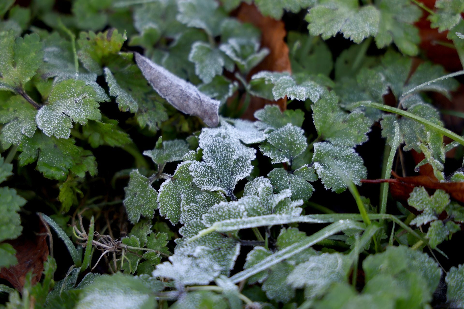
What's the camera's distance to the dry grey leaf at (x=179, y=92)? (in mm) 173 mm.
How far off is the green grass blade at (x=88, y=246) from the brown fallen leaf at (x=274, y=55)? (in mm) 122 mm.
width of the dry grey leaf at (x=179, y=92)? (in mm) 12 mm.
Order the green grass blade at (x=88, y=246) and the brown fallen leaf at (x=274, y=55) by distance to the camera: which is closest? The green grass blade.
